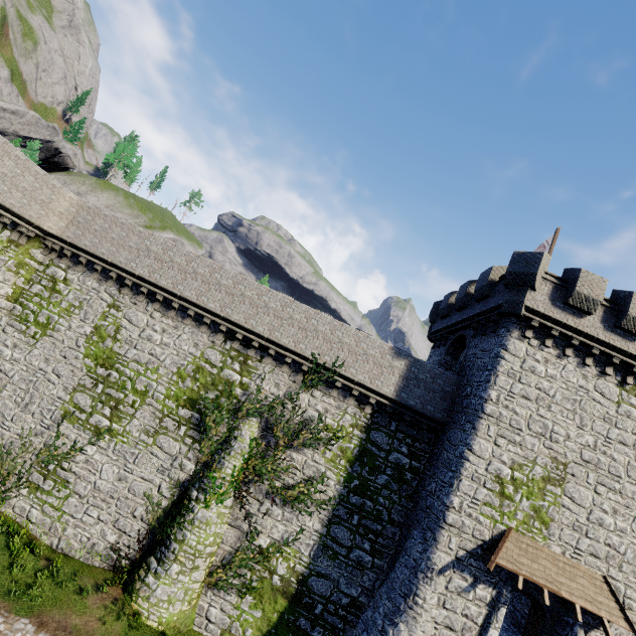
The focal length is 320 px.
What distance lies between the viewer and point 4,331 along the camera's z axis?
57.4 feet

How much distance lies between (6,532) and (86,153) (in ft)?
296

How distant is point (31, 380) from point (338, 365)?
53.6 ft

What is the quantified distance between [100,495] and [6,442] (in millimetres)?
5644

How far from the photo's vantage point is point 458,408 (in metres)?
16.5

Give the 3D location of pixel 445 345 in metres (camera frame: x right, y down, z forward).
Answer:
(8.77, 1.92, 22.26)

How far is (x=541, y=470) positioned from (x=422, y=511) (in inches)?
221

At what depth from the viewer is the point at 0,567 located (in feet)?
42.9

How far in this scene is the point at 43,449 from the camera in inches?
640

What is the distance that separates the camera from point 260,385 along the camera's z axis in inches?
673

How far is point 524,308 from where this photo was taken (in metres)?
15.3

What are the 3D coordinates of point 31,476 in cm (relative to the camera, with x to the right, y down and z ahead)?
(-1441, 798, 1611)

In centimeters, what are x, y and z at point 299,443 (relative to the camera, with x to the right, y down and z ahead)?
(-96, 645, 1655)

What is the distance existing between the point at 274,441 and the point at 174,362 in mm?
6865

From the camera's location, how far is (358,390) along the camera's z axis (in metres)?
17.2

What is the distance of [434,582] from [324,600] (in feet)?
18.9

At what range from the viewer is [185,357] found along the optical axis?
57.7ft

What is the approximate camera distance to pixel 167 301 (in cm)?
1816

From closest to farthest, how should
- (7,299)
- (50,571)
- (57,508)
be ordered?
(50,571) < (57,508) < (7,299)

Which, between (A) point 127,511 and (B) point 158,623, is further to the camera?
(A) point 127,511

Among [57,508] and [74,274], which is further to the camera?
[74,274]

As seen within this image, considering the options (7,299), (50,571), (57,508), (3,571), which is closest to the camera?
(3,571)

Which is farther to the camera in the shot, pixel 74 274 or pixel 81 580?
pixel 74 274
